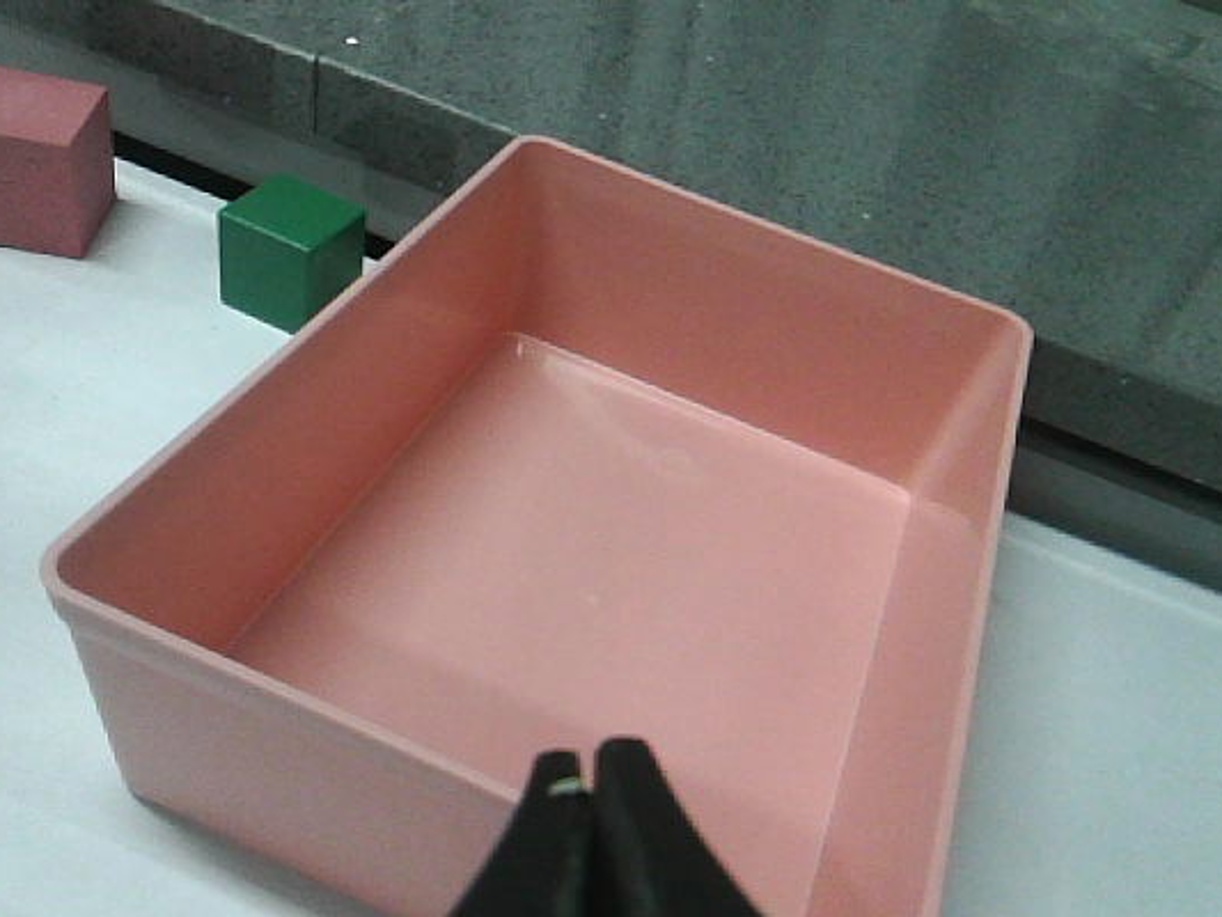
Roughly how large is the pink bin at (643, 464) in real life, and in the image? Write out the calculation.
True size ≈ 25.6 cm
Edges: (135, 476), (982, 614)
Size in pixels = sqrt((982 - 135)^2 + (614 - 476)^2) = 858 px
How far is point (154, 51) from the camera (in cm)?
55.7
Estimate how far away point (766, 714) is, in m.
0.431
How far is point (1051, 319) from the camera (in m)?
0.509
